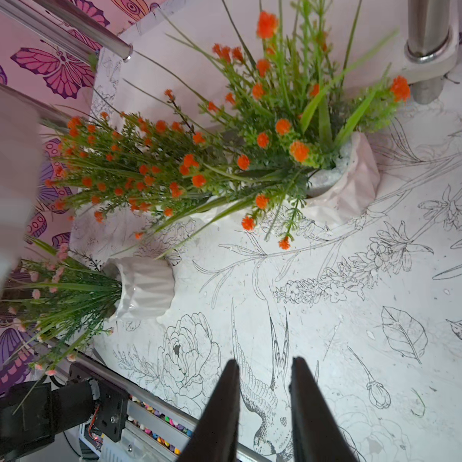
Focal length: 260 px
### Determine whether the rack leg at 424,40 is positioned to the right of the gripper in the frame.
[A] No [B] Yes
[B] Yes

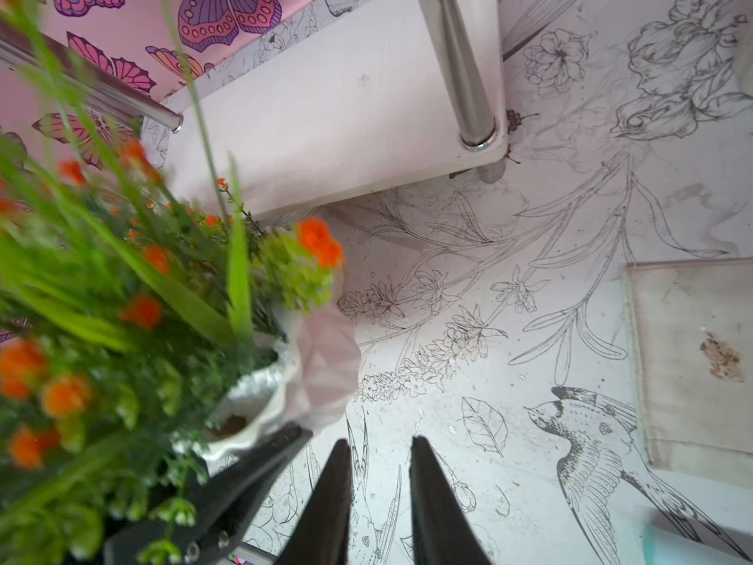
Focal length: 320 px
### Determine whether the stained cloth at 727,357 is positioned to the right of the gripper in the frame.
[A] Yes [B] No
[A] Yes

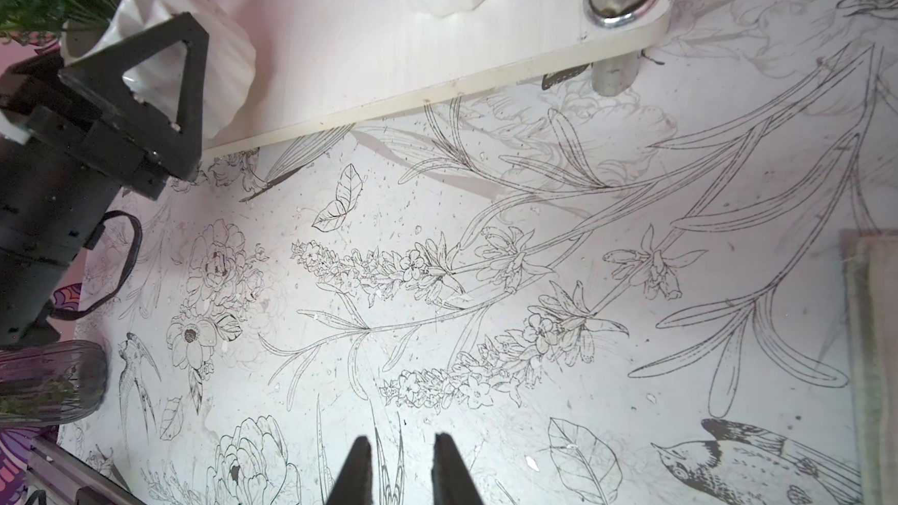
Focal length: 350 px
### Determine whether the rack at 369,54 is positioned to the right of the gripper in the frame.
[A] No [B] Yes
[A] No

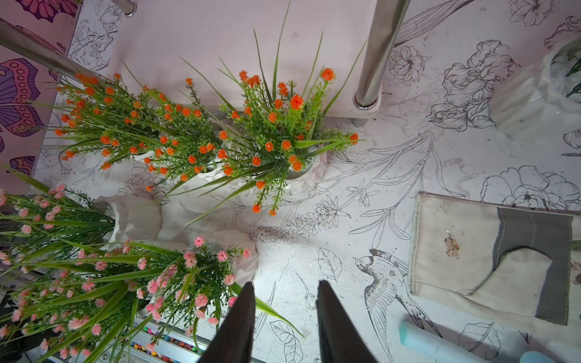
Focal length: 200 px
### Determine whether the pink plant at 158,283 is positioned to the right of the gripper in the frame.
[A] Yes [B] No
[B] No

